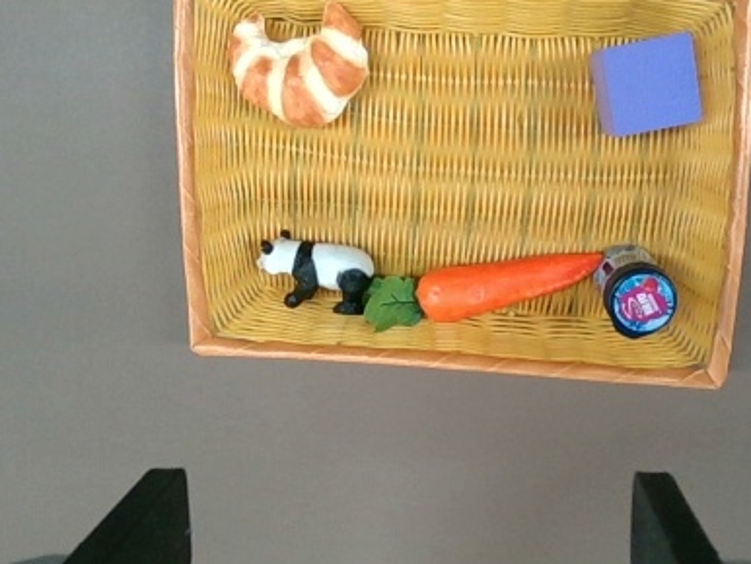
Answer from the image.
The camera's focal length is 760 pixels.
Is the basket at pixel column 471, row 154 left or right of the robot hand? Right
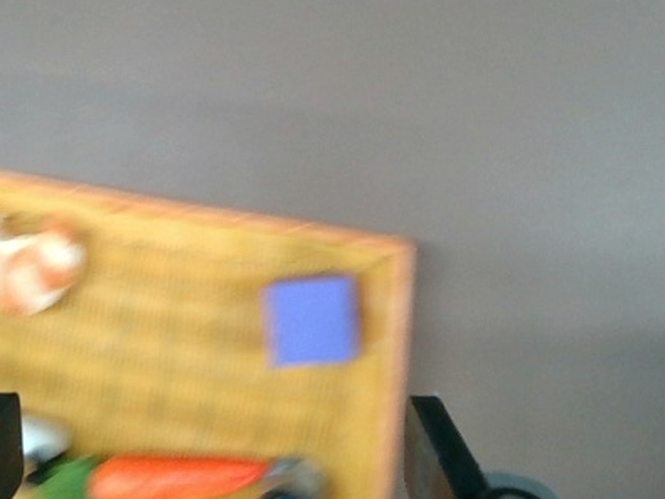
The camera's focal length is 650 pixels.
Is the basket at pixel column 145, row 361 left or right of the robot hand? Left
